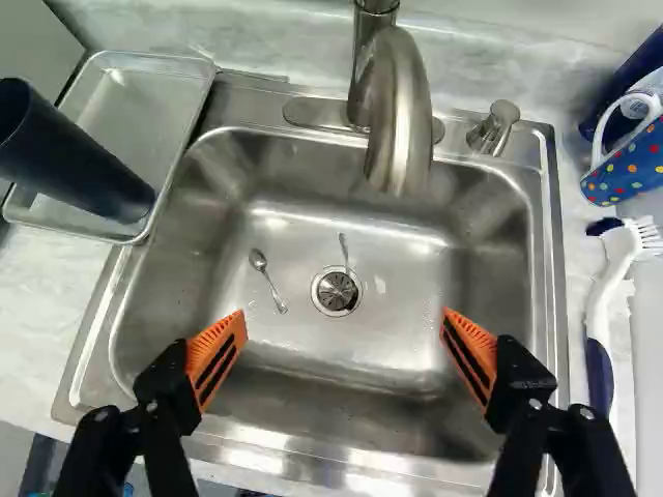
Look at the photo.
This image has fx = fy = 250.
How long would a straight line from the shallow metal tray seen at (136, 115) to the spot at pixel (230, 319) be, in inches?
17.8 inches
From where this photo was taken, how far away is the spot at pixel (476, 366), in inches?
5.2 inches
Looking at this photo, what's the depth of the shallow metal tray seen at (136, 115), in inches?
15.9 inches
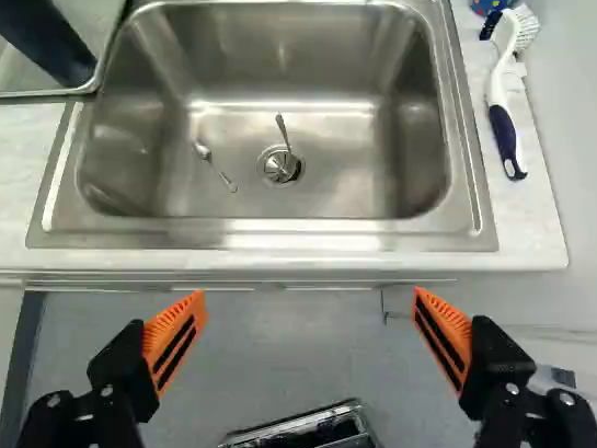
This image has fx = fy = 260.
How long would a straight line from the spot at pixel (91, 239) to the spoon seen at (216, 168) be, in inches?
12.0 inches
From where this photo was taken, how far away is the tray seen at (13, 73), in inches?
16.9 inches
Looking at this photo, what's the depth of the spot at pixel (511, 378), in inches?
4.0 inches
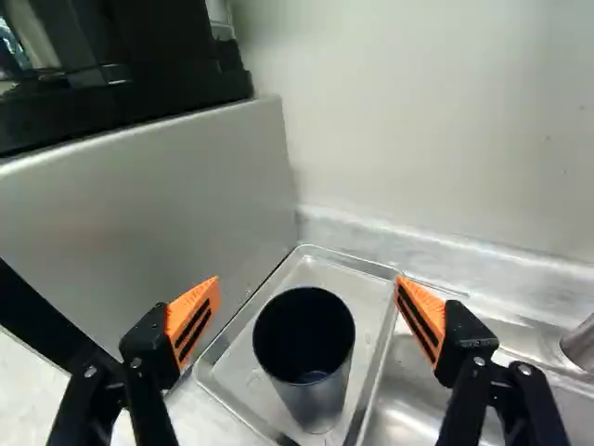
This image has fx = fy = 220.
How long would a straight line from the shallow metal tray seen at (233, 376) to the cup seen at (316, 400) be, in inches?
7.5 inches
From where this photo was taken, how far away is the cup seen at (316, 400), in inches?
7.1 inches
Looking at this photo, what's the depth of the shallow metal tray seen at (233, 376), in inches?
12.5 inches
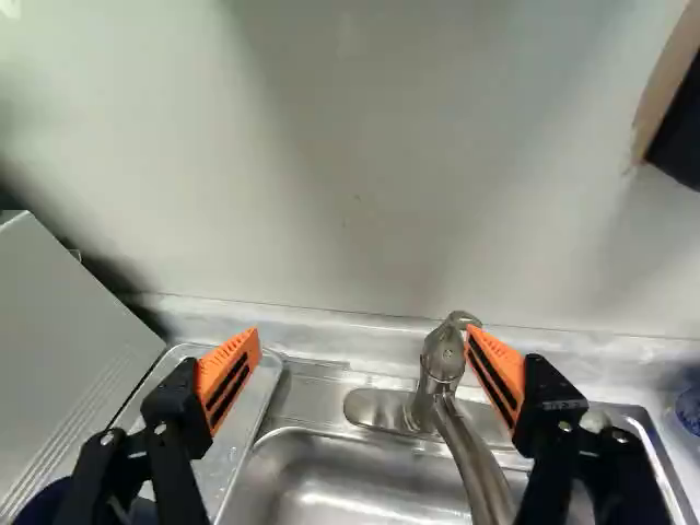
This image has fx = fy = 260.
How long would a straight line from the spot at pixel (77, 329) to the spot at pixel (243, 418) be, in inches?
10.1 inches
From where this photo was taken, how far away is the tray seen at (243, 420), in inches?
16.0 inches
Looking at this photo, what's the depth of the spot at pixel (465, 245), in inches?
12.0 inches
